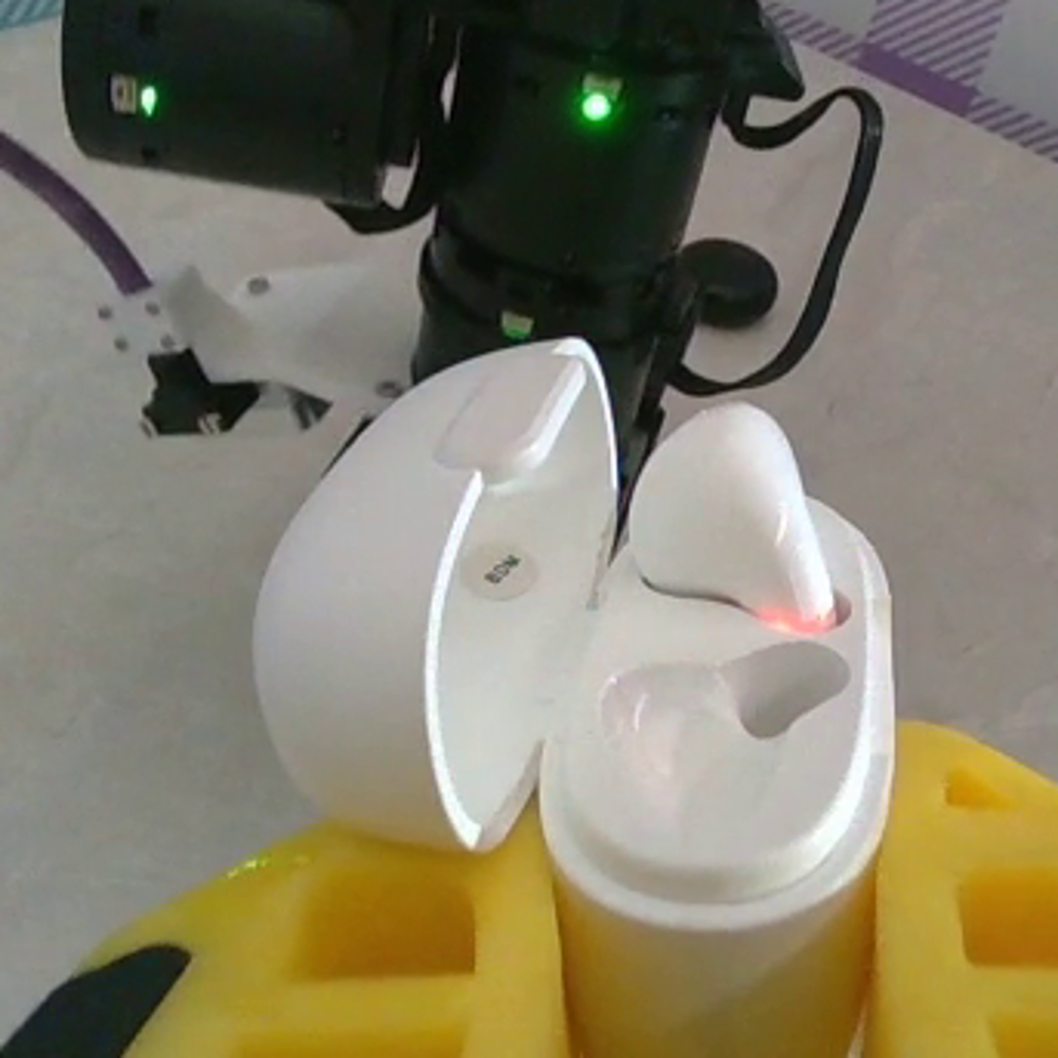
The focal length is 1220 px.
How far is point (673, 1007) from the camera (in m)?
0.067
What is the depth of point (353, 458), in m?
0.074
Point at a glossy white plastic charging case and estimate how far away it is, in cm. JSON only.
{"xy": [714, 794], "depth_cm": 6.9}
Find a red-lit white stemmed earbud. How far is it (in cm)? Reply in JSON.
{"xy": [735, 516], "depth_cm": 8.6}
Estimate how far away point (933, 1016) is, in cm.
5.6
